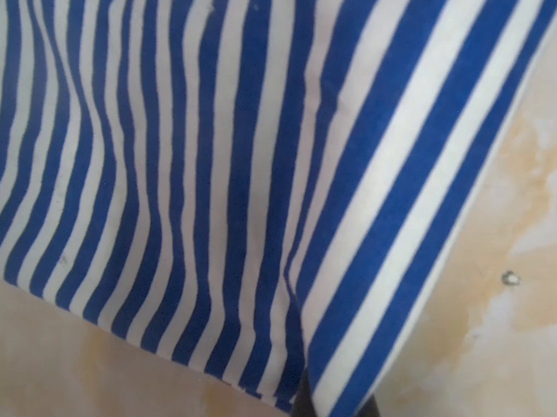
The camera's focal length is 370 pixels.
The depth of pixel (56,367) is 0.152 m.
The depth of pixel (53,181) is 0.131 m.
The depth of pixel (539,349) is 0.080 m.
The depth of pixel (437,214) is 0.081 m.
